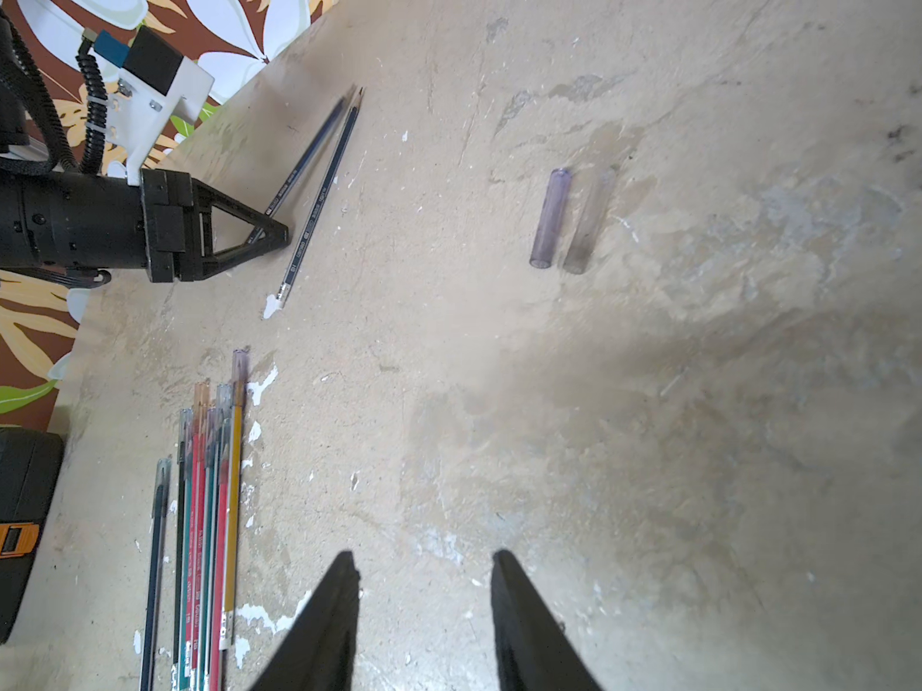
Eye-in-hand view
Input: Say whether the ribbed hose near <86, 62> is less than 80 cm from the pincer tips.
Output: yep
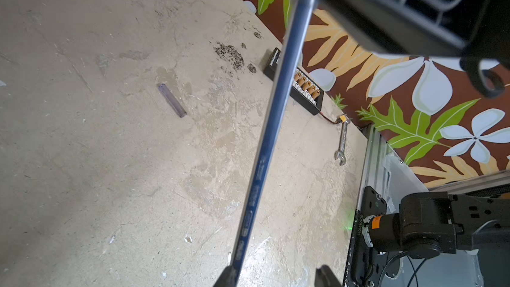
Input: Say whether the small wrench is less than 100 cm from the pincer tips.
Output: yep
